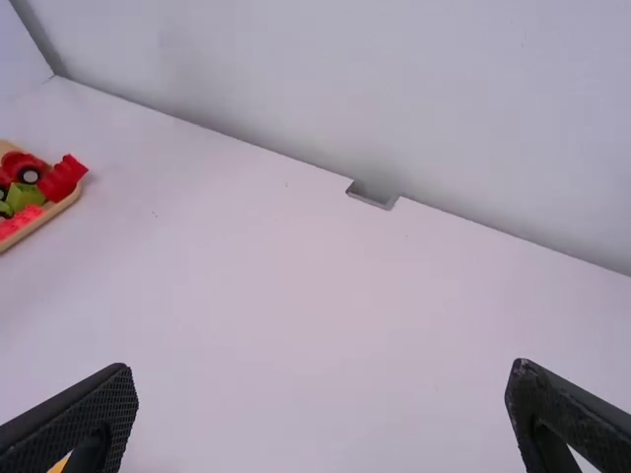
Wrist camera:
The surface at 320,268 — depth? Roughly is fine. 43 centimetres
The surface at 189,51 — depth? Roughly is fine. 56 centimetres
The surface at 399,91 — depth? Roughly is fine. 42 centimetres
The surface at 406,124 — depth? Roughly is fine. 44 centimetres
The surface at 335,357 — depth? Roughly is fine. 36 centimetres
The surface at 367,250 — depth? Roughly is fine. 44 centimetres
